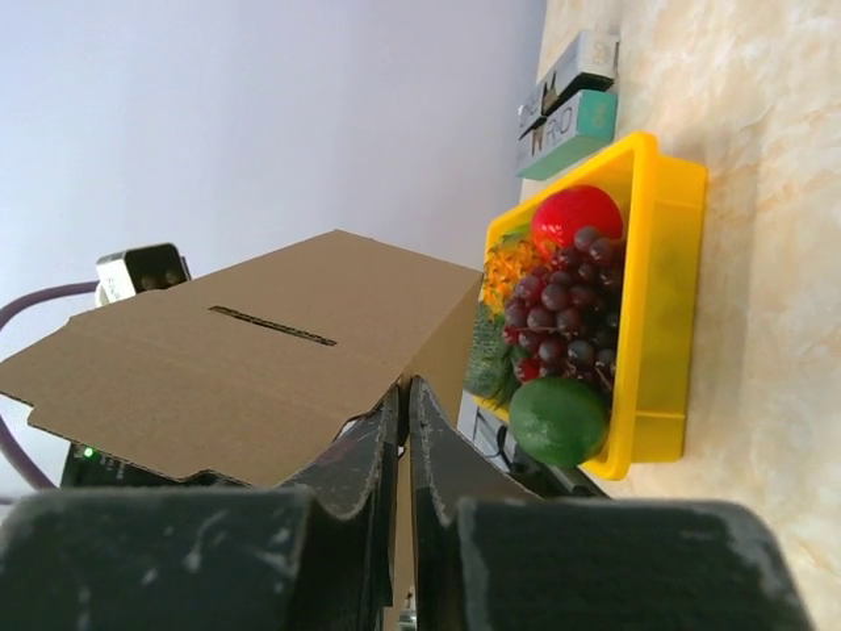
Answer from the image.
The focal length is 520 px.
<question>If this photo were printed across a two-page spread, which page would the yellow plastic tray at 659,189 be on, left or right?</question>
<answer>right</answer>
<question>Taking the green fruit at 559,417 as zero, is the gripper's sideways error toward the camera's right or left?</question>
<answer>left</answer>
